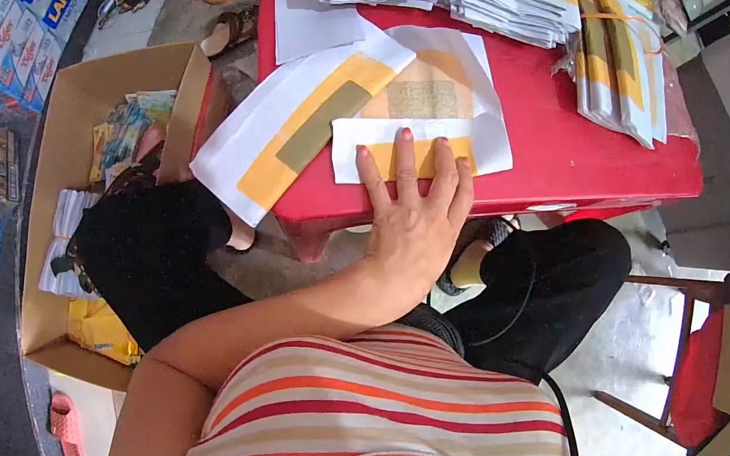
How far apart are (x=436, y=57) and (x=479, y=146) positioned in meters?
0.11

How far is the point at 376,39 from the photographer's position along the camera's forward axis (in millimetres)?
340

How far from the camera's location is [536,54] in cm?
35.9

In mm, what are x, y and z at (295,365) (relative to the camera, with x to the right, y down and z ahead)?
(-39, 76, 187)

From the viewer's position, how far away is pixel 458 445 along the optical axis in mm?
163

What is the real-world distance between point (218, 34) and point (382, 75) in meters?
0.73

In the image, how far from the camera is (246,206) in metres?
0.32

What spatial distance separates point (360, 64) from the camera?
33.3 cm

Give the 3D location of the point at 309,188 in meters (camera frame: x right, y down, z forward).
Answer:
(-0.051, -0.037, 0.331)

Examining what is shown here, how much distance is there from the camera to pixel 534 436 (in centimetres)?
17.2

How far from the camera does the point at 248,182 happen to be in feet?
1.03

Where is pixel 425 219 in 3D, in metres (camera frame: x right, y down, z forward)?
(0.052, -0.007, 0.302)

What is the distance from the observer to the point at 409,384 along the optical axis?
19.2 cm

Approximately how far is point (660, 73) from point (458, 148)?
390 millimetres

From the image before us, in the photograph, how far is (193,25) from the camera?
84.2 centimetres
